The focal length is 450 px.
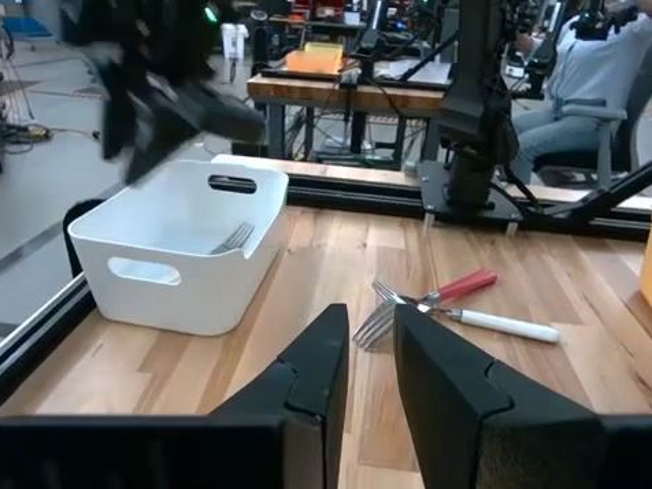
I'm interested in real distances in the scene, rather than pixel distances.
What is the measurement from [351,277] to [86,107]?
14.929ft

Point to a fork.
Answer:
(233, 240)

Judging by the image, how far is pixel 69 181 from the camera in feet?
9.30

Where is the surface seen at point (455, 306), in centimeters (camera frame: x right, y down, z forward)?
(12.5, 5.9, 42.5)

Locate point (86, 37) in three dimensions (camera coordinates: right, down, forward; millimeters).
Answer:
(-132, -114, 246)

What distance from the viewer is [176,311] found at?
13.95 inches

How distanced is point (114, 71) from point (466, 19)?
36.8cm

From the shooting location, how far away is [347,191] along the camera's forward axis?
636 millimetres

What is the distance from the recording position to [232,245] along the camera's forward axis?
492mm

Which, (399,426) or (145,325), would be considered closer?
(399,426)

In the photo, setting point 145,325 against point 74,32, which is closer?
point 74,32

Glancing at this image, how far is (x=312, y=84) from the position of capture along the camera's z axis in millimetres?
1552

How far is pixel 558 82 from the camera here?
1.56 metres

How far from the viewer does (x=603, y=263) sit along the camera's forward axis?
0.51 metres

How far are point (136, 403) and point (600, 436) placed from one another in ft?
1.05

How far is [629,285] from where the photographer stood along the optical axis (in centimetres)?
47.3

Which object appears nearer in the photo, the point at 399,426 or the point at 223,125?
the point at 223,125

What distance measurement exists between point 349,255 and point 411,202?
0.15 metres
